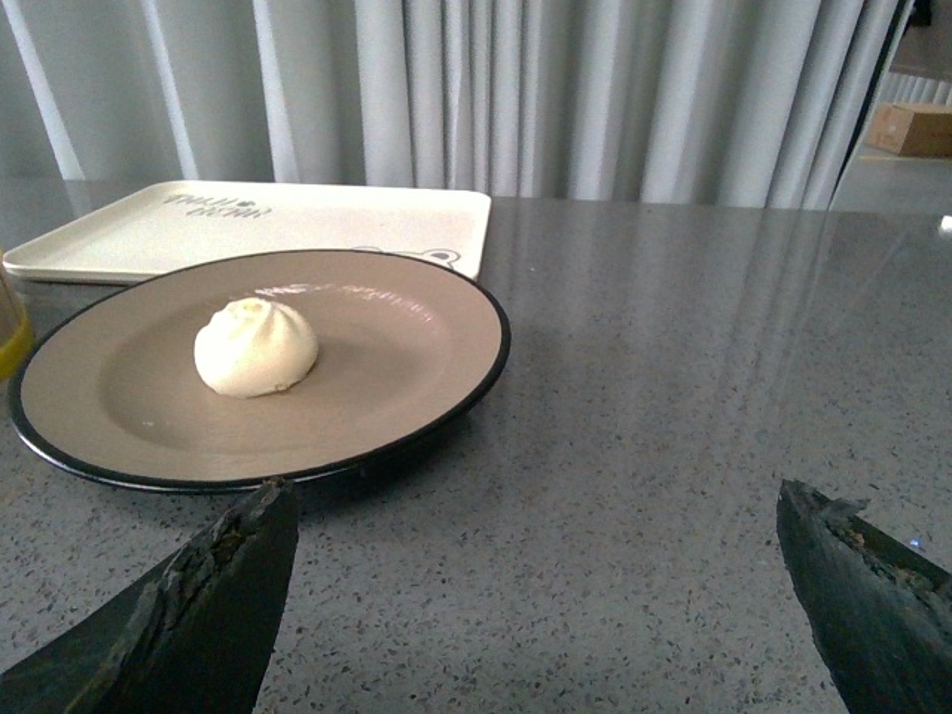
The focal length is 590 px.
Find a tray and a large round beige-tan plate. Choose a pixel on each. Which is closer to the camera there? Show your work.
Tray: pixel (170, 226), depth ≈ 59.3 cm
Large round beige-tan plate: pixel (110, 400), depth ≈ 25.9 cm
Comparison: 25.9 < 59.3
Closer: large round beige-tan plate
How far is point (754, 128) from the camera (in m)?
0.66
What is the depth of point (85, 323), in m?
0.30
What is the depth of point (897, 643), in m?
0.07
